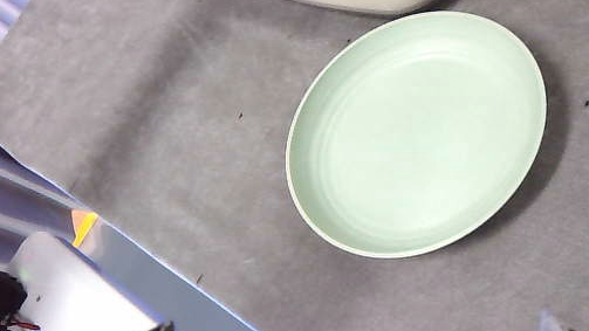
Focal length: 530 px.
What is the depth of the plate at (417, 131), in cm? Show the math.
Real size ≈ 19.4 cm
Edges: (317, 232), (514, 35)
Size in pixels = √((514 - 317)² + (232 - 35)²) = 279 px
Distance from the camera = focal length · real size / size in pixels = 530 · 19.4 / 279 = 36.9 cm
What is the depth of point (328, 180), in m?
0.419
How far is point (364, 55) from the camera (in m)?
0.427
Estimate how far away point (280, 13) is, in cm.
51.4
